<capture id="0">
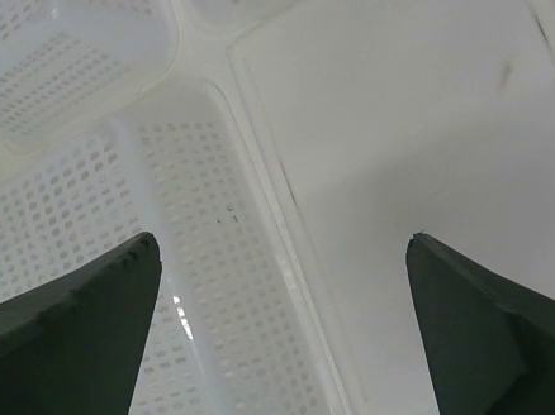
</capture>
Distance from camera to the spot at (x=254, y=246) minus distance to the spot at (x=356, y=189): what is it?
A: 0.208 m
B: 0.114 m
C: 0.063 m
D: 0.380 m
B

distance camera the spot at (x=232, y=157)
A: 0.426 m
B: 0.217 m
A

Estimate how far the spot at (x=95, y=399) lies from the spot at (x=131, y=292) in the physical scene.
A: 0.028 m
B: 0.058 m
A

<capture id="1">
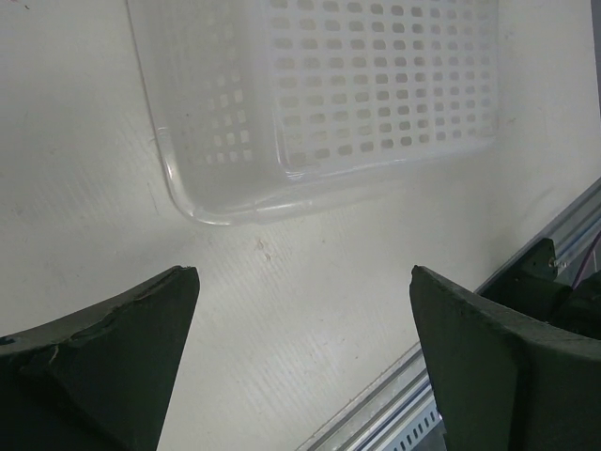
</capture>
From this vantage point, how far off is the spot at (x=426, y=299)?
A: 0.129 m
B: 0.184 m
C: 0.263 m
A

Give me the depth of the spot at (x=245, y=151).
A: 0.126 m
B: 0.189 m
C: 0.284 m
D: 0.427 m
C

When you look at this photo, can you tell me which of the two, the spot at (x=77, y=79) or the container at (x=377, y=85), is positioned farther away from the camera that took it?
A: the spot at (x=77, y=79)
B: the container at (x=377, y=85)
B

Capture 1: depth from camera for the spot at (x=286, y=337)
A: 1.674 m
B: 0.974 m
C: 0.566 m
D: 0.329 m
D

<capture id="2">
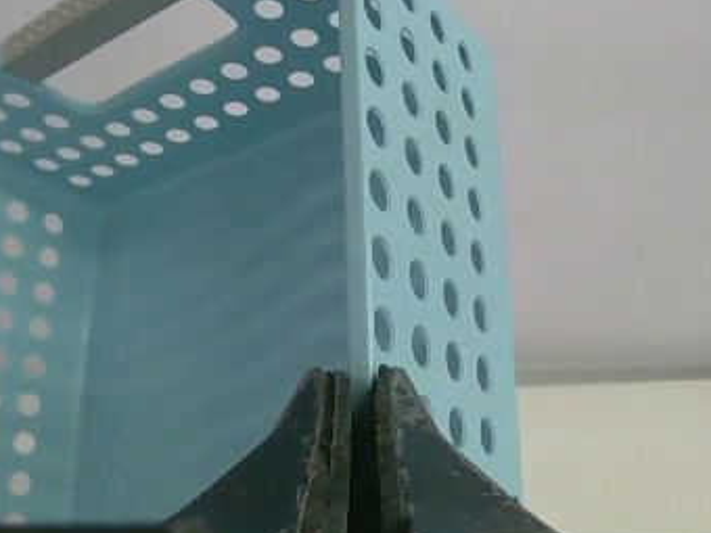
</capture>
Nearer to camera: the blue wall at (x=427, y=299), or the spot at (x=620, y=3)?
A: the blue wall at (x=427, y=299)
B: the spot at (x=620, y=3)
A

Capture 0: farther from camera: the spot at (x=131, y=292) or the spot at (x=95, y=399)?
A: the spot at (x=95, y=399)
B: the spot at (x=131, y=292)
B

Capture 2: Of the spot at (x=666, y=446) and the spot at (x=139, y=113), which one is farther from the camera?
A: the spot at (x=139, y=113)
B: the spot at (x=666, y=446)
B

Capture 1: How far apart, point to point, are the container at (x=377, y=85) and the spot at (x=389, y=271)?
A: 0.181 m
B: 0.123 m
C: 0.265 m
A

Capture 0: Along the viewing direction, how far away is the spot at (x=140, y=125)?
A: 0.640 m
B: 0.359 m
B

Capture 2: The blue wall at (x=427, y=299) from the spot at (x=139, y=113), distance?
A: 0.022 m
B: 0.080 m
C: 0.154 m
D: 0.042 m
C

